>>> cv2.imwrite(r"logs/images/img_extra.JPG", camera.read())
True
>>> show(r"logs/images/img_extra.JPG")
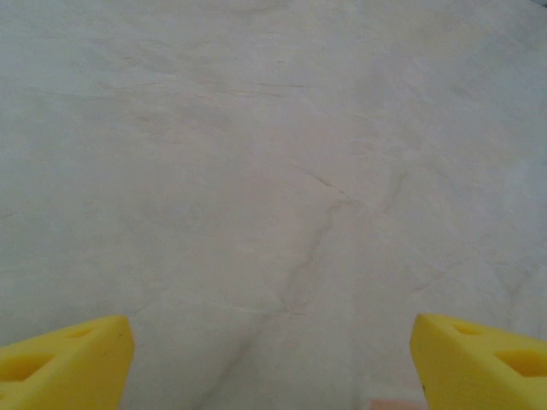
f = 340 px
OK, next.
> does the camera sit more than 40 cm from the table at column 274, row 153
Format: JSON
{"result": false}
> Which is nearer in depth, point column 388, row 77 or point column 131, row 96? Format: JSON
{"result": "point column 131, row 96"}
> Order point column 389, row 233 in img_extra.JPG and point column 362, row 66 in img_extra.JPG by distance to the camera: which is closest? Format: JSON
{"result": "point column 389, row 233 in img_extra.JPG"}
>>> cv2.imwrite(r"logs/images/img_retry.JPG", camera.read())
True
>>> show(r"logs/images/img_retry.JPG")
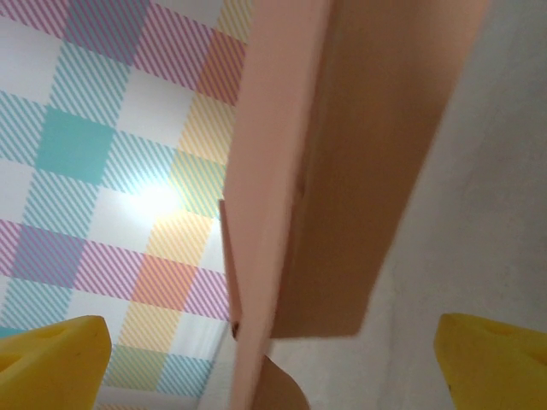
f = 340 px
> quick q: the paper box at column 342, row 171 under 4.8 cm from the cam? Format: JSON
{"result": false}
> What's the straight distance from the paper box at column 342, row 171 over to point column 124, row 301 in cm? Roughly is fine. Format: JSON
{"result_cm": 56}
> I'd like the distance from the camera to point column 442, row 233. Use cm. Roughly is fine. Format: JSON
{"result_cm": 20}
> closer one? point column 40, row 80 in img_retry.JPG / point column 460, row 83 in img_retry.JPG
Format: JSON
{"result": "point column 460, row 83 in img_retry.JPG"}
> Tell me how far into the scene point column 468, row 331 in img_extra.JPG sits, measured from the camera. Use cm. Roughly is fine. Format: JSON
{"result_cm": 8}
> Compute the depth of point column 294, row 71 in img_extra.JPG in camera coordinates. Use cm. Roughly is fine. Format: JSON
{"result_cm": 19}
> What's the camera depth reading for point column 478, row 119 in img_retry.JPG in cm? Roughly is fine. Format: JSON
{"result_cm": 20}
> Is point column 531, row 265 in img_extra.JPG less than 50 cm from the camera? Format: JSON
{"result": true}
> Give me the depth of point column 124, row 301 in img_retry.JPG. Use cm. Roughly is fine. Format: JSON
{"result_cm": 55}
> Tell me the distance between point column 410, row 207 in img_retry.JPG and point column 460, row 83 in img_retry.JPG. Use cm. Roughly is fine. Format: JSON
{"result_cm": 9}
